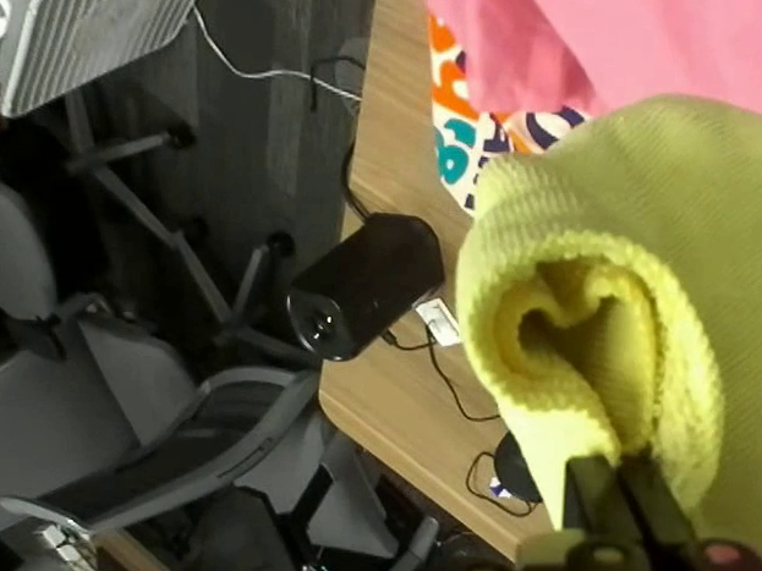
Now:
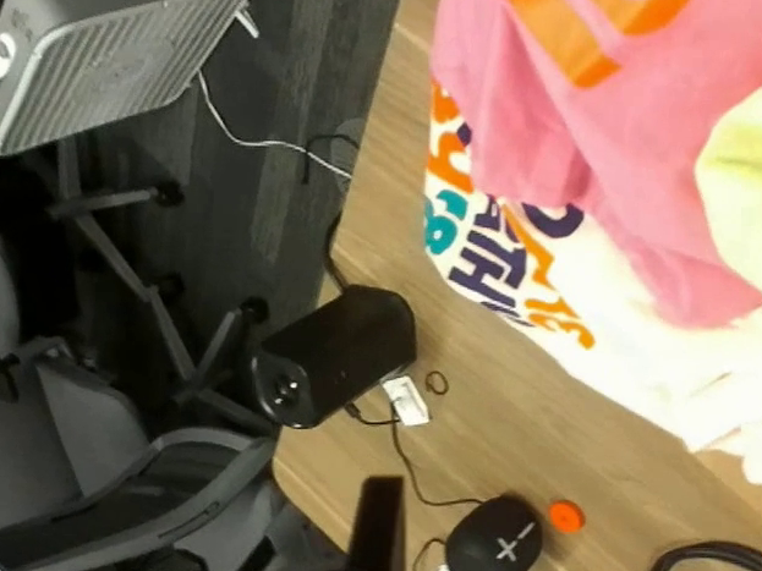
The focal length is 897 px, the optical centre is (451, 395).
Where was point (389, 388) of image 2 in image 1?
[422, 311]
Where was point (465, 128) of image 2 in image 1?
[462, 55]
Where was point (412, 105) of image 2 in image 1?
[411, 26]
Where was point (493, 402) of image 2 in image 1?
hidden
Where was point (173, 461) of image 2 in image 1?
[222, 402]
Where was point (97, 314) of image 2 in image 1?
[127, 265]
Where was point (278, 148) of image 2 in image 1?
[282, 77]
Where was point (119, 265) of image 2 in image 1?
[142, 214]
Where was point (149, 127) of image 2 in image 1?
[152, 70]
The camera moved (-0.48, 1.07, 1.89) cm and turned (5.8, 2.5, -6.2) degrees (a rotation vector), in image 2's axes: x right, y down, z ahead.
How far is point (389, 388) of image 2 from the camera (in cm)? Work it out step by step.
Match in image 1: (422, 311)
Lens distortion: small
With the camera's turn undone = (422, 311) rotated by (-5.8, -2.5, 6.2) degrees = (387, 397)
Disparity in y = 397 - 388 = 9 px, too small to triangulate
Estimated depth ≈ 111.1 cm
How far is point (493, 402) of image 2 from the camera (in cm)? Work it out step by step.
Match in image 1: hidden, so can't triangulate
Estimated depth ≈ 101.7 cm
